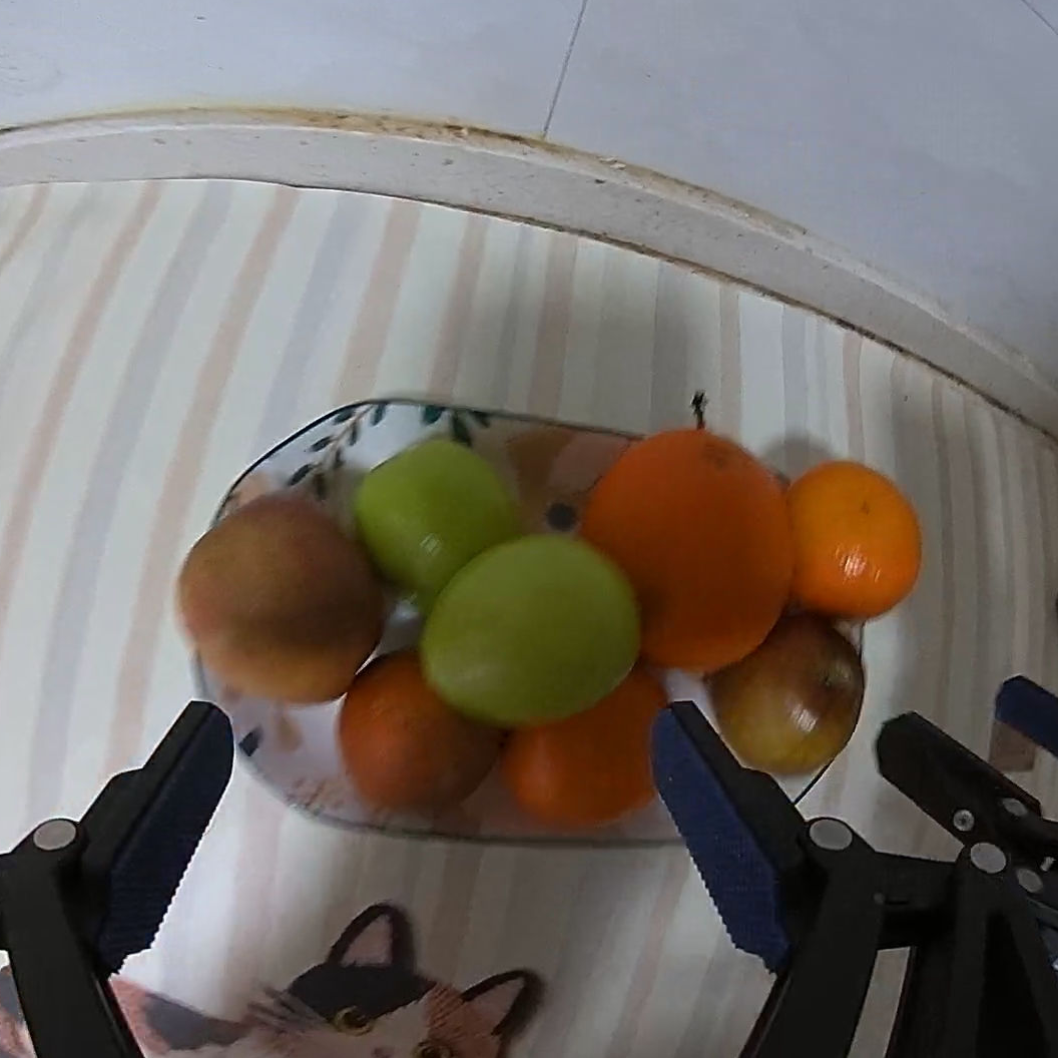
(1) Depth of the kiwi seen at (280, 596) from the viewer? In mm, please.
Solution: approximately 163 mm
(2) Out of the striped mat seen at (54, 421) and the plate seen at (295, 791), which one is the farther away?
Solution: the striped mat
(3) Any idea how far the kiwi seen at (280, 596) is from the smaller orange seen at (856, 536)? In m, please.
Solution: approximately 0.192 m
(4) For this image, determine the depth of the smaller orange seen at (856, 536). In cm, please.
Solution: approximately 18.1 cm
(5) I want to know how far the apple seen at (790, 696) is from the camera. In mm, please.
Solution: approximately 182 mm
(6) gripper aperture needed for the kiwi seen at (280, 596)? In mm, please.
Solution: approximately 59 mm
